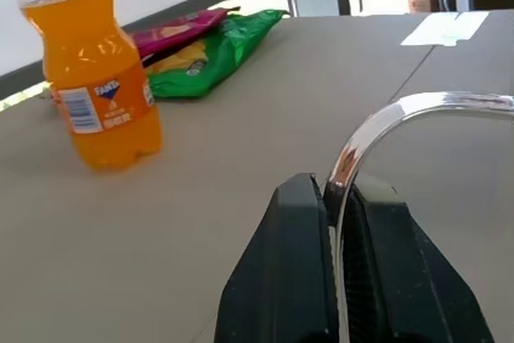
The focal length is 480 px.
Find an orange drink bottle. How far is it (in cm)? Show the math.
Position in the image: (92, 52)
Opposite edges: (43, 57), (122, 29)
Span in pixels = √((122 − 43)² + (57 − 29)²) = 84 px
Physical span ≈ 5.3 cm
Distance = focal length × physical span / span in pixels = 480 × 5.3 / 84 = 30.3 cm
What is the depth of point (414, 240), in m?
0.07
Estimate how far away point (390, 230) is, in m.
0.07
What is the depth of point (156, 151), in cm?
35.2
